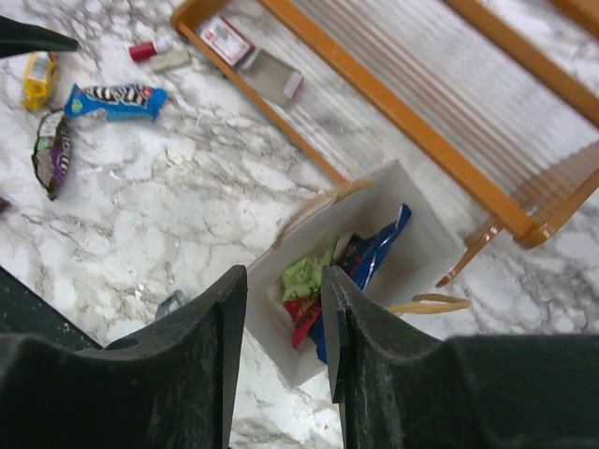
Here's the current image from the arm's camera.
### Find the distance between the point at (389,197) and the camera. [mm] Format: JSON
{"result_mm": 307}

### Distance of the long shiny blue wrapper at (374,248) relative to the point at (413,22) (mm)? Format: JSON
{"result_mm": 396}

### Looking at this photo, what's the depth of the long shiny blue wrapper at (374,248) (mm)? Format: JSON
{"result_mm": 289}

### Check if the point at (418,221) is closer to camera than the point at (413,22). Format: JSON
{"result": true}

